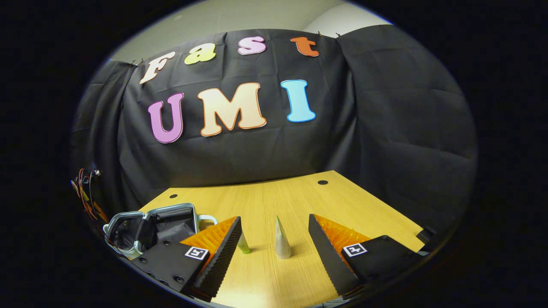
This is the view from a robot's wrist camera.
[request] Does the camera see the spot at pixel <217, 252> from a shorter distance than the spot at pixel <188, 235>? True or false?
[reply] True.
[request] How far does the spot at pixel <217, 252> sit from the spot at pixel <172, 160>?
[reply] distance from the spot at pixel <172, 160> to the spot at pixel <217, 252> is roughly 33.4 inches
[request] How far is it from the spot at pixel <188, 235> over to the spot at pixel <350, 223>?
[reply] Taking depth into account, the spot at pixel <188, 235> and the spot at pixel <350, 223> are 20.7 inches apart.
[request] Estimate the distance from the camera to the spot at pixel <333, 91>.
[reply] The z-distance from the camera to the spot at pixel <333, 91> is 28.5 inches.
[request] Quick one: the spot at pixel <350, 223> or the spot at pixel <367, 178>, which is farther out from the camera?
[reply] Of the spot at pixel <367, 178> and the spot at pixel <350, 223>, the more distant from the viewpoint is the spot at pixel <367, 178>.
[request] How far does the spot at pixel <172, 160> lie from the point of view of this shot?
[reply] From where the picture was taken, the spot at pixel <172, 160> is about 26.9 inches away.
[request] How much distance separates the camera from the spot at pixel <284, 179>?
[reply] The spot at pixel <284, 179> is at a depth of 31.1 inches.
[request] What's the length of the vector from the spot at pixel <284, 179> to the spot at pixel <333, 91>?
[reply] The spot at pixel <333, 91> lies at a distance from the spot at pixel <284, 179> of about 27.7 inches.
